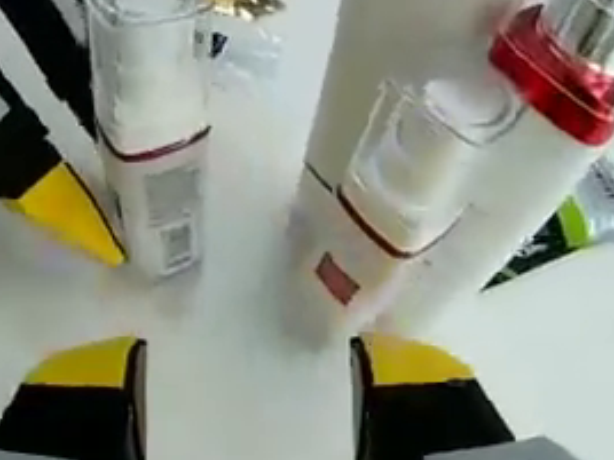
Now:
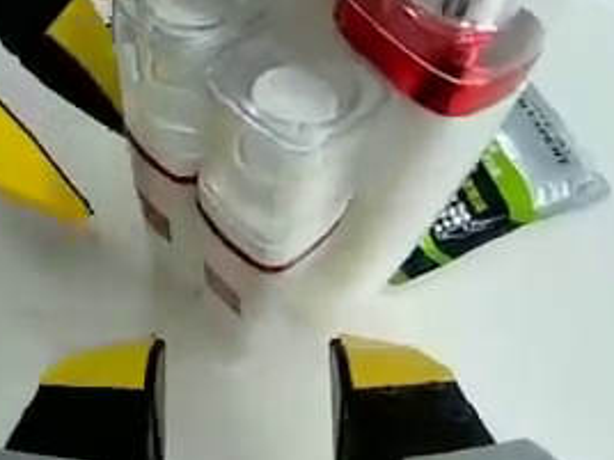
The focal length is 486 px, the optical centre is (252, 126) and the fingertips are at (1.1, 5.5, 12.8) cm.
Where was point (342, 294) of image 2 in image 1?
[434, 297]
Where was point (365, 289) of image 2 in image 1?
[463, 291]
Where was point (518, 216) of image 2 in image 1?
[573, 242]
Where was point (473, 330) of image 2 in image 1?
[522, 340]
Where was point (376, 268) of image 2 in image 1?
[476, 272]
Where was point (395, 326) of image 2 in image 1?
[429, 328]
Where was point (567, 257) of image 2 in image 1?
[611, 280]
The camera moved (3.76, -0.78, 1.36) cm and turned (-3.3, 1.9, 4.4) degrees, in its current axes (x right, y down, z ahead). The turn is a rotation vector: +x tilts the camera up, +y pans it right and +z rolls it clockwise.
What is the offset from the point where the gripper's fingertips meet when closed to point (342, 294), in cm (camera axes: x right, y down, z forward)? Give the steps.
Match in image 1: (434, 297)
Lens distortion: too large to triangulate
Depth by eye ≈ 14.8 cm
Right of the camera ≈ 2.9 cm
Down from the camera ≈ 5.4 cm
Offset = (right, down, depth) − fingertips = (2.9, 5.4, 14.8) − (1.1, 5.5, 12.8) = (1.8, -0.1, 2.0) cm
Between the fingers? no
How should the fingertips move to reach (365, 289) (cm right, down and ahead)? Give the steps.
Match in image 1: (463, 291)
Lens distortion: too large to triangulate
Depth by eye ≈ 15.2 cm
Right of the camera ≈ 3.8 cm
Down from the camera ≈ 5.4 cm
Offset = (right, down, depth) − fingertips = (3.8, 5.4, 15.2) − (1.1, 5.5, 12.8) = (2.7, -0.1, 2.4) cm
Between the fingers? no
